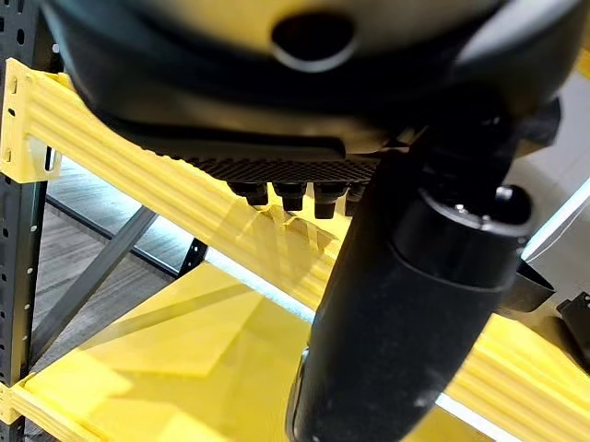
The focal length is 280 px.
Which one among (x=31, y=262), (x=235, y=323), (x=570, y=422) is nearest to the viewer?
(x=570, y=422)

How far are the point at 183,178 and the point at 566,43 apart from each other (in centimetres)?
22.9

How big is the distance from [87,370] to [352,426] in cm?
56.9

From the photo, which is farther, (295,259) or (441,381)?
(295,259)

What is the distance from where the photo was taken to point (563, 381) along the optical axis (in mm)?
212

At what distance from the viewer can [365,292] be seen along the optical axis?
6.8cm

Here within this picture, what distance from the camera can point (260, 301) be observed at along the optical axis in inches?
31.80

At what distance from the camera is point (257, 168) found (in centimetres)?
7.9

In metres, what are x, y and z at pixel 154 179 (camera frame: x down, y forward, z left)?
(-0.046, 0.232, 0.128)

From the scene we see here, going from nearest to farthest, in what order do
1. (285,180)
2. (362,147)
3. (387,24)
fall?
1. (387,24)
2. (362,147)
3. (285,180)

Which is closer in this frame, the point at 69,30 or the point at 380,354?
the point at 69,30

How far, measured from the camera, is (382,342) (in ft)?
0.231

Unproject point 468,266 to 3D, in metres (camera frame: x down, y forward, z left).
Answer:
(0.006, 0.056, -0.032)

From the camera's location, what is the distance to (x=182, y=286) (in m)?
0.724

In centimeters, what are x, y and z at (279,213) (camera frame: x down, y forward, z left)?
(-1.6, 21.5, 2.3)

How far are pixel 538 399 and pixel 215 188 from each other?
28.8cm

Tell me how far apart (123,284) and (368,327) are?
1.151 meters

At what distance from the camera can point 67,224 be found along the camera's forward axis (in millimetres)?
1056

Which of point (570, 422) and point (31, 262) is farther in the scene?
point (31, 262)

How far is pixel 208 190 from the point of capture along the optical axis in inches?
8.74

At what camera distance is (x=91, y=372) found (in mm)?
470

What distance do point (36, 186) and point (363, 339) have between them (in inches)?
15.08

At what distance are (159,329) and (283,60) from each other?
0.669 m
